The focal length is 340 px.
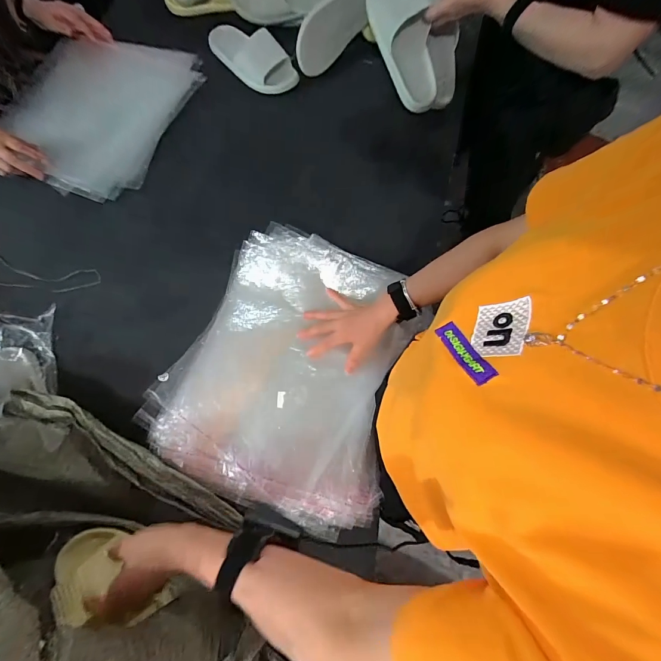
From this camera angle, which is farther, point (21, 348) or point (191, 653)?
point (21, 348)

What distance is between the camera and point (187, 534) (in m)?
0.364

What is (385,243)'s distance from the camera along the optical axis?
3.338 feet

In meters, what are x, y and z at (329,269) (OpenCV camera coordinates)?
(-0.003, -0.109, 0.602)

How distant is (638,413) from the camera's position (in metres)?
0.146

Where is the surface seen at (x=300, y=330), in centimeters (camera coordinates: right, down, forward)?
(-5.1, -0.1, 58.2)

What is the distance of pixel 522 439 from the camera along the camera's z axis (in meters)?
0.178

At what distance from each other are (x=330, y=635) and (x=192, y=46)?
1395mm

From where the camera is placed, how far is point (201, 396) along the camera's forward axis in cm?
51.3

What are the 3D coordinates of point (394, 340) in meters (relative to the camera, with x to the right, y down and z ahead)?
(0.108, 0.018, 0.572)

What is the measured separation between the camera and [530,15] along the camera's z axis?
22.05 inches

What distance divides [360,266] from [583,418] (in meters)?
0.482

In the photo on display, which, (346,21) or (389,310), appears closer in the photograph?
(389,310)

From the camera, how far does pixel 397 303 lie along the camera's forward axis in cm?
50.1

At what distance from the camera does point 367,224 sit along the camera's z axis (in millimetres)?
949

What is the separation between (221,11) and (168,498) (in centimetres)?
118.9

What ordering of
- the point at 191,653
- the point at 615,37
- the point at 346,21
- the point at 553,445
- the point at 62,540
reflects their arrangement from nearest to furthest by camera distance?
the point at 553,445 → the point at 191,653 → the point at 62,540 → the point at 615,37 → the point at 346,21

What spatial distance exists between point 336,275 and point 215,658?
20.07 inches

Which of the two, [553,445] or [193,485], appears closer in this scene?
[553,445]

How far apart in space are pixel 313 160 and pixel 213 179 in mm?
233

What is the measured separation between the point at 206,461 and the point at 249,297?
26.3 cm

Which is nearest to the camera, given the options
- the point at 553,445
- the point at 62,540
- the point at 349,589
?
the point at 553,445

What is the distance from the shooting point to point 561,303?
202mm
